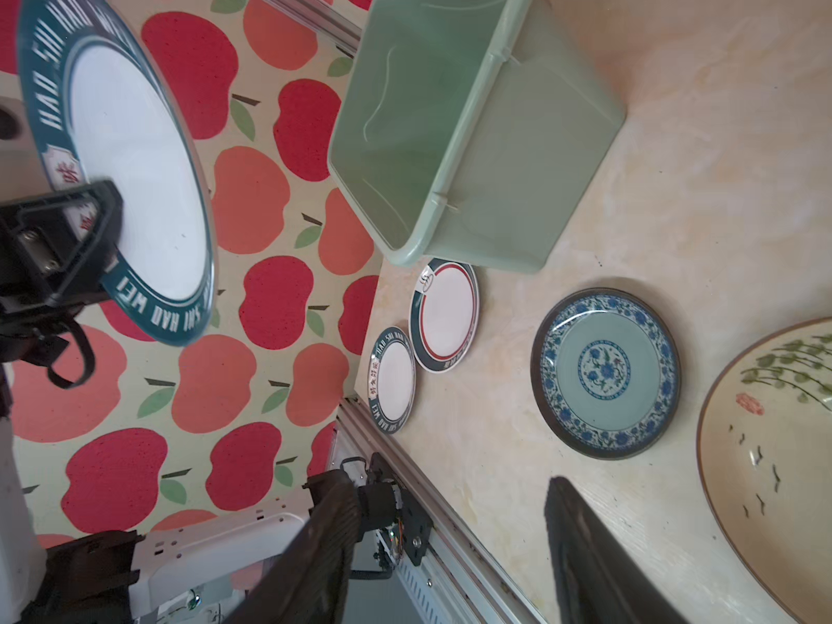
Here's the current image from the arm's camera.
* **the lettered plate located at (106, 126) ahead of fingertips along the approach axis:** 6.3 inches
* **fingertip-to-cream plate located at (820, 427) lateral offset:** 9.5 inches right
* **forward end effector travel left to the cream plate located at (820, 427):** 4.0 inches
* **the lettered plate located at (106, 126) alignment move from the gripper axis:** 7.6 inches left, 3.1 inches up
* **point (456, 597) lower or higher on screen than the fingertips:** lower
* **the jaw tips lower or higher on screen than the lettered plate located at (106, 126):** lower
